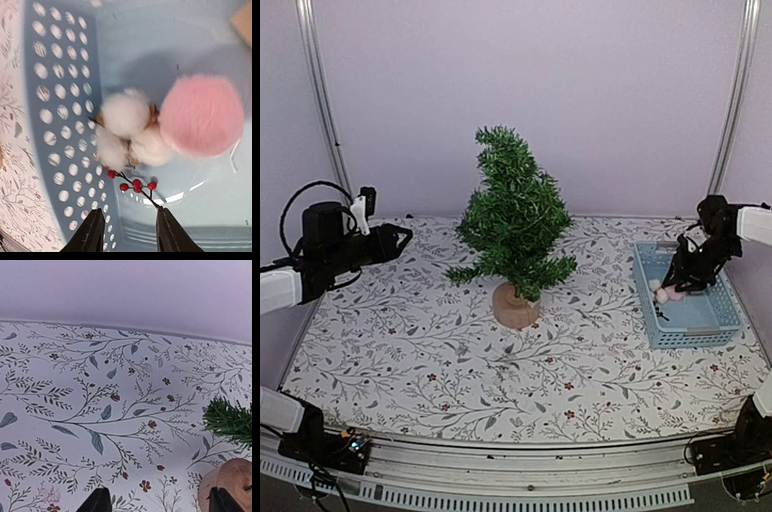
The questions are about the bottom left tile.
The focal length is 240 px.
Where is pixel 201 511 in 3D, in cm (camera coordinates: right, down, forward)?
(10.5, 18.6, 31.2)

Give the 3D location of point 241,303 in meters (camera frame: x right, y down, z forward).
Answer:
(0.305, -0.223, 0.570)

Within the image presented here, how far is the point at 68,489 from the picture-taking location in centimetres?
28.3

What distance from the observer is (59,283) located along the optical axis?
16.46 inches

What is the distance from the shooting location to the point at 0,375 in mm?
349

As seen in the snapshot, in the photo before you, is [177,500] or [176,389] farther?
[176,389]

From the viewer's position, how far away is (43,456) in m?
0.300

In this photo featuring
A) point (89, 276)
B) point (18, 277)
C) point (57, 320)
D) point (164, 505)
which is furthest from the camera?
point (57, 320)

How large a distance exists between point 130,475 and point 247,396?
1.171ft

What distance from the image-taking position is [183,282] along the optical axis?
482 mm

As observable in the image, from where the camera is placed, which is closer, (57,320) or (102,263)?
(102,263)

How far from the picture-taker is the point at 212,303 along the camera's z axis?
1.802 feet

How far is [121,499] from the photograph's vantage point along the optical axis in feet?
0.971

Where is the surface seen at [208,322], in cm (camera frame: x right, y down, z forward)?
(21.5, -16.9, 60.1)

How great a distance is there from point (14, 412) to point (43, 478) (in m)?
0.103

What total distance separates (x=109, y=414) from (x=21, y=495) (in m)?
0.179

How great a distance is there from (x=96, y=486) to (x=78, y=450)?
56mm

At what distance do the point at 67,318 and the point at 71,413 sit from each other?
22.9cm

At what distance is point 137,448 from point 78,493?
0.114m

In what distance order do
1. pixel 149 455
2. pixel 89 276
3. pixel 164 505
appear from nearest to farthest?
pixel 164 505 → pixel 149 455 → pixel 89 276

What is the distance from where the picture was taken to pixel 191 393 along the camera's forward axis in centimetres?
46.4

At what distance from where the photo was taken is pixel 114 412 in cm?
38.1
